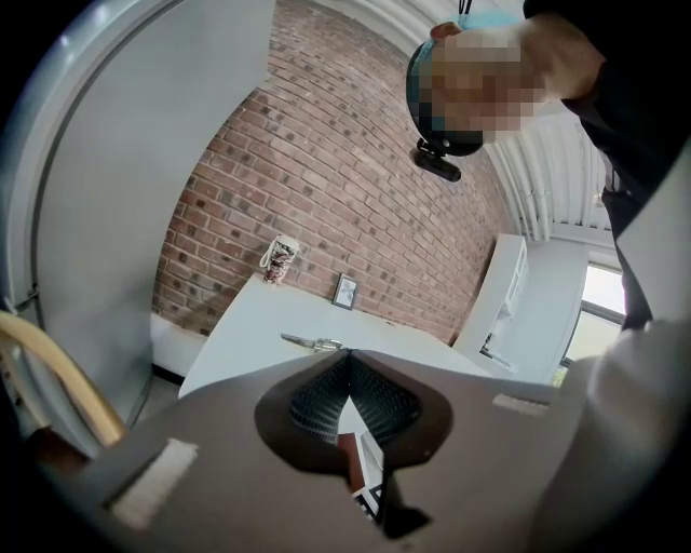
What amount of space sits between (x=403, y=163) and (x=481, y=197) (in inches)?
35.89

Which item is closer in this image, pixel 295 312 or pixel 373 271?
pixel 295 312

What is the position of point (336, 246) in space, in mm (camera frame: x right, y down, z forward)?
(-47, -116, 720)

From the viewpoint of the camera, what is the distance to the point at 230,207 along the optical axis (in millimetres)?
520

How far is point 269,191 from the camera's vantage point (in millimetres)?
562

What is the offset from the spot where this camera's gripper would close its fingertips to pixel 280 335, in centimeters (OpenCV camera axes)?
(-14.5, 7.5, 20.0)

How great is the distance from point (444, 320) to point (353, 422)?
1.31 metres

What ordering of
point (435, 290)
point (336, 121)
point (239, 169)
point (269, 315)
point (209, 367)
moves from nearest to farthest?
point (209, 367), point (269, 315), point (239, 169), point (336, 121), point (435, 290)

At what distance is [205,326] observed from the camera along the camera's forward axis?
1.865 feet

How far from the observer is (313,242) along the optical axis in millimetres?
678

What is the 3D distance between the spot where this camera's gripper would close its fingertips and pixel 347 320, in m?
0.52

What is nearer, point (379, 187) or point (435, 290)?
point (379, 187)

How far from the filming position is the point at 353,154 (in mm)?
644

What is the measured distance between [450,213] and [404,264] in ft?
1.71

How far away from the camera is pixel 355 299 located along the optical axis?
0.83m

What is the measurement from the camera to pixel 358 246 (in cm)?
76.3

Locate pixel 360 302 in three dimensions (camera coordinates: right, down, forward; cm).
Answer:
(6.9, 15.7, 84.0)

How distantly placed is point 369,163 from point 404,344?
2.705ft

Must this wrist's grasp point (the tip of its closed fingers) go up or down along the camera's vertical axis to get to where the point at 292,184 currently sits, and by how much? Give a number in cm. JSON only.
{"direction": "up", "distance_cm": 40.6}

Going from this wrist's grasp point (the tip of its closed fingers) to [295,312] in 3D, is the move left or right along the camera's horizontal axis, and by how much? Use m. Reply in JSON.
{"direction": "left", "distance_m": 0.157}

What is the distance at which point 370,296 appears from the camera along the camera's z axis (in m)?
0.86

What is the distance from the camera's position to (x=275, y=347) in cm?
26.8

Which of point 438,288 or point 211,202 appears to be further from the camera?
point 438,288

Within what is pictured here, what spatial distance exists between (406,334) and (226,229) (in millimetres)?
961

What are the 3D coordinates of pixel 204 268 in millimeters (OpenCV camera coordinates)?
(-563, -17, 528)

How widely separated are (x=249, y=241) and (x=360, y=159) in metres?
0.60

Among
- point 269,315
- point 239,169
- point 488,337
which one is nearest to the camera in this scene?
point 269,315
